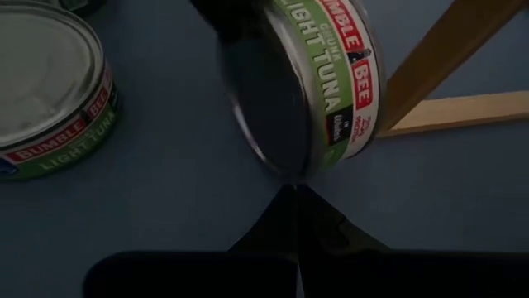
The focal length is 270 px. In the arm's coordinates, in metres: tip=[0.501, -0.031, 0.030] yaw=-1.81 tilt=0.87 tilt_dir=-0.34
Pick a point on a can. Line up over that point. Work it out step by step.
Can: at (300, 55)
Where the gripper would land: (277, 220)
Error right in the picture ≈ -0.006 m (measured parallel to the ground, though from here the point appears right of the landing spot)
Error up in the picture ≈ 0.028 m
Picture right, in the arm's axes = (cos(yaw), sin(yaw)) = (cos(-1.81), sin(-1.81)) = (-0.237, -0.972)
Picture up, in the arm's axes = (-sin(yaw), cos(yaw)) = (0.972, -0.237)
Move = error right × picture right + error up × picture up = -0.006 × (-0.237, -0.972) + 0.028 × (0.972, -0.237) = (0.029, -0.001) m
Goal = tip + move = (0.501, -0.031) + (0.029, -0.001) = (0.530, -0.032) m
Length of the move = √(0.029² + (-0.001)²) = 0.029 m
Lined up before the move (within 0.02 m)? 0.029 ≥ 0.02, so no
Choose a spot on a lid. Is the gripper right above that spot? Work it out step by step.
Lid: at (50, 49)
Where the gripper would land: (277, 220)
Error right in the picture ≈ -0.113 m
Error up in the picture ≈ 0.064 m
Picture right, in the arm's axes = (cos(yaw), sin(yaw)) = (cos(-1.81), sin(-1.81)) = (-0.237, -0.972)
Picture up, in the arm's axes = (-sin(yaw), cos(yaw)) = (0.972, -0.237)
Move = error right × picture right + error up × picture up = -0.113 × (-0.237, -0.972) + 0.064 × (0.972, -0.237) = (0.089, 0.095) m
Goal = tip + move = (0.501, -0.031) + (0.089, 0.095) = (0.590, 0.064) m
Length of the move = √(0.089² + 0.095²) = 0.130 m
Lined up (within 0.02 m)? 0.130 ≥ 0.02, so no
